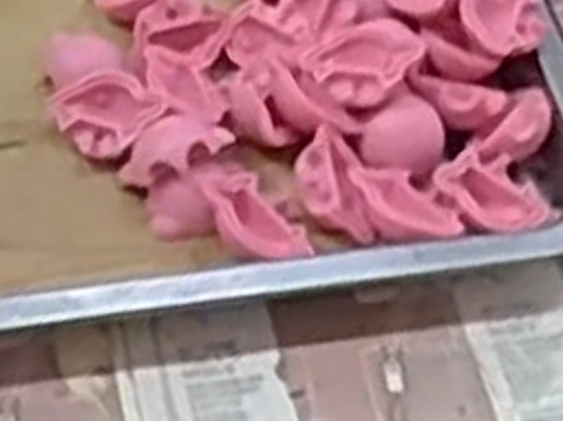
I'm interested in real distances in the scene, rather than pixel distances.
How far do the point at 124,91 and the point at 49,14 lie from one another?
0.057 m

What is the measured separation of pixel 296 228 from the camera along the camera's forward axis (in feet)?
1.490

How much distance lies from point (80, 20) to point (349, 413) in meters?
0.167

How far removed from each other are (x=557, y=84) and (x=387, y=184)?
0.233 ft

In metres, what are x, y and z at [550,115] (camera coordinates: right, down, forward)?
(0.086, -0.031, 0.477)

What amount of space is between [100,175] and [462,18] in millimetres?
133

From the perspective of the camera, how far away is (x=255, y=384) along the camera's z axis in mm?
436

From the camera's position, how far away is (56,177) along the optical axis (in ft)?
1.523

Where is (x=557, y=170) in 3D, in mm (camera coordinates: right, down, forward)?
(90, -13, 487)

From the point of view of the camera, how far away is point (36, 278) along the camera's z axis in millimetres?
440

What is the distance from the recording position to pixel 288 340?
44.7cm

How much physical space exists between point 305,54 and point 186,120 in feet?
0.160

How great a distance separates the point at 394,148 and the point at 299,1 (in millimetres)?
66

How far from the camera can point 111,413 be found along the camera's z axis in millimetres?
422

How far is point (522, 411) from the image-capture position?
0.442 m

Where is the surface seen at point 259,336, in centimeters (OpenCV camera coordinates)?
(-0.7, 3.8, 44.5)

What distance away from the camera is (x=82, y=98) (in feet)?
1.541

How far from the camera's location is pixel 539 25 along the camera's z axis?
49.3cm
